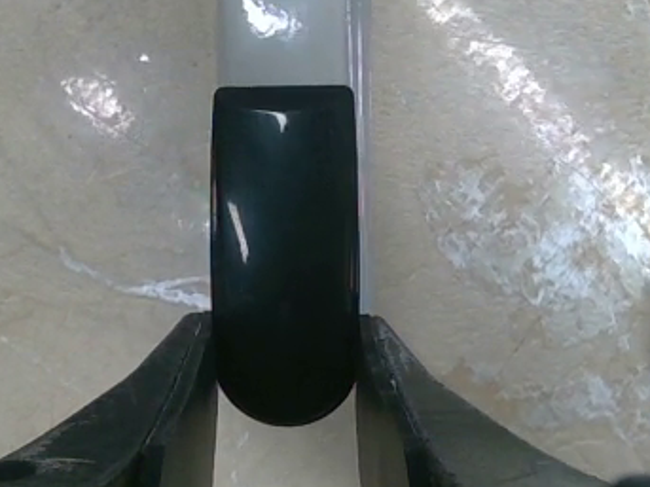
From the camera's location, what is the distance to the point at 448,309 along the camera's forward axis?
0.618 feet

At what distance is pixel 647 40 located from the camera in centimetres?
17.3

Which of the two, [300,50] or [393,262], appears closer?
[300,50]

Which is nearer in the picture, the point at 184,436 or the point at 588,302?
the point at 184,436

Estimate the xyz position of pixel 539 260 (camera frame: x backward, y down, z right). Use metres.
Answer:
(-0.185, 0.004, 0.052)

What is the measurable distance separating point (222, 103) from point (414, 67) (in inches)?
2.53

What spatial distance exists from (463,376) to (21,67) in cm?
13.4

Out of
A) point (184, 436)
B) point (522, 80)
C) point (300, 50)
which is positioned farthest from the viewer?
point (522, 80)

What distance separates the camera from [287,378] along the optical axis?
133 mm

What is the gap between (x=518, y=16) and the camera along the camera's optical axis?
6.81 inches

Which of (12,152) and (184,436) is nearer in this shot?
(184,436)

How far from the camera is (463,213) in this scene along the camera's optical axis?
0.601 feet

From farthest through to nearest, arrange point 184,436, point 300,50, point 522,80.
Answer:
point 522,80 → point 300,50 → point 184,436

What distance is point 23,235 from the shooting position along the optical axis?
18.8 centimetres

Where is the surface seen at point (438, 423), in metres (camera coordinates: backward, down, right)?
(-0.090, 0.022, 0.014)

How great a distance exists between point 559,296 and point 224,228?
0.096 m

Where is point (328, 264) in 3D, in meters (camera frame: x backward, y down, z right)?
(-0.130, 0.004, 0.001)

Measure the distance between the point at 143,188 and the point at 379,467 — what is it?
11.3cm

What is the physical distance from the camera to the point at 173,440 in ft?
0.274

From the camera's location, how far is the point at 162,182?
0.604 ft

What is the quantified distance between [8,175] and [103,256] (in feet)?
0.103

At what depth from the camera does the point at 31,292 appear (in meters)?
0.191

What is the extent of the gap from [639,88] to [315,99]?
0.291ft
